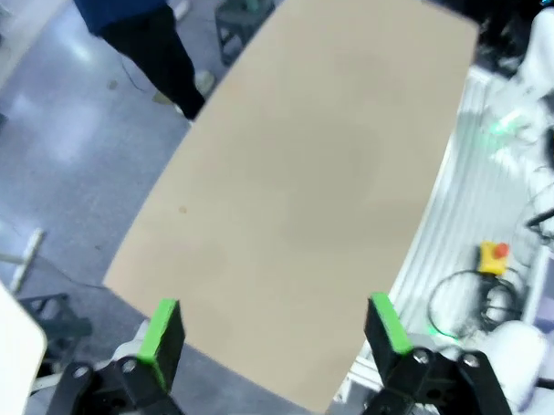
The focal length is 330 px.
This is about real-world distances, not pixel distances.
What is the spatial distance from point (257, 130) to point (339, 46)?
34.4 centimetres

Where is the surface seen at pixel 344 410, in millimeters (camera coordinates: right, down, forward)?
(318, 948, 1326)

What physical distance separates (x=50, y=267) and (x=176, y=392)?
1090 millimetres

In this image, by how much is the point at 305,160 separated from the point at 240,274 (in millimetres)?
294

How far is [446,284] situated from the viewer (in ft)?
2.556

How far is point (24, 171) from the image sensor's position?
75.85 inches

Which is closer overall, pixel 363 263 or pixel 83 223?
pixel 363 263

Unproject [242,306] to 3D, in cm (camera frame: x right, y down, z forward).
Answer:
(-7.4, 21.1, 68.1)

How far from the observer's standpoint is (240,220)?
731mm

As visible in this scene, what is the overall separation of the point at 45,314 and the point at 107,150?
1.095m

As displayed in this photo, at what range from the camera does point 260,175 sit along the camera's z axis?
2.473 ft

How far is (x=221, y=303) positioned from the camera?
68.7cm

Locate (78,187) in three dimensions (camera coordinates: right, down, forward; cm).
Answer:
(-124.5, -13.1, 181.9)

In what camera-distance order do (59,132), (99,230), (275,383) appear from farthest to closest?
(59,132) → (99,230) → (275,383)

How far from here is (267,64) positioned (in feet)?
2.746

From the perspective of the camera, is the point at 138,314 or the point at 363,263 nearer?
the point at 363,263

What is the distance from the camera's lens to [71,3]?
243.9 cm

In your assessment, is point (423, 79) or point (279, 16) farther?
point (279, 16)

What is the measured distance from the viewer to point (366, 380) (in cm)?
73.8

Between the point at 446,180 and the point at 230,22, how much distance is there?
1.294 meters

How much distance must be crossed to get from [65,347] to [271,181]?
5.583 feet

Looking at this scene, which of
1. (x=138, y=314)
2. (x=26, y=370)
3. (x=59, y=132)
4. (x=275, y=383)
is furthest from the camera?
(x=59, y=132)

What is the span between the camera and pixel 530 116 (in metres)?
0.775
